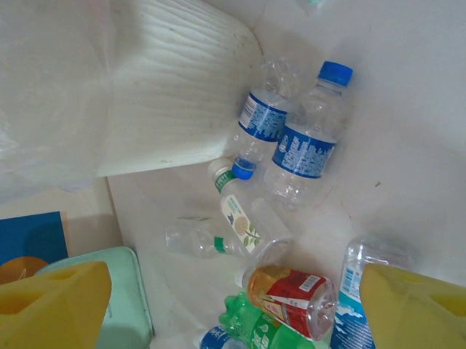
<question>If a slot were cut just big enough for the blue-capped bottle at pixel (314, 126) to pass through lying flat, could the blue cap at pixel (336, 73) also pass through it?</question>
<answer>Yes.</answer>
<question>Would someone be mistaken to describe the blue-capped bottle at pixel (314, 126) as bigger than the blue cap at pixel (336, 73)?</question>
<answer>No.</answer>
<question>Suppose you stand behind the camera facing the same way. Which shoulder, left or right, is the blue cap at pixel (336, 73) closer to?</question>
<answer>Right.</answer>
